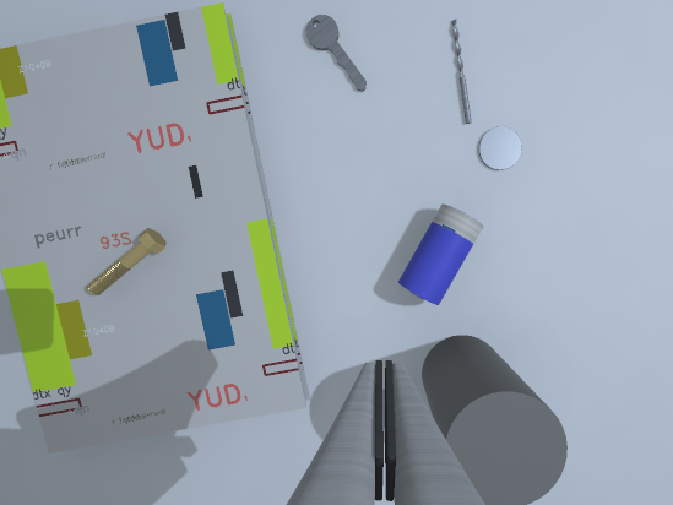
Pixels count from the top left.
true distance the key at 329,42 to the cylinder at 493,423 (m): 0.210
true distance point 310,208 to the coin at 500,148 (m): 0.114
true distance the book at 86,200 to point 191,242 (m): 0.063
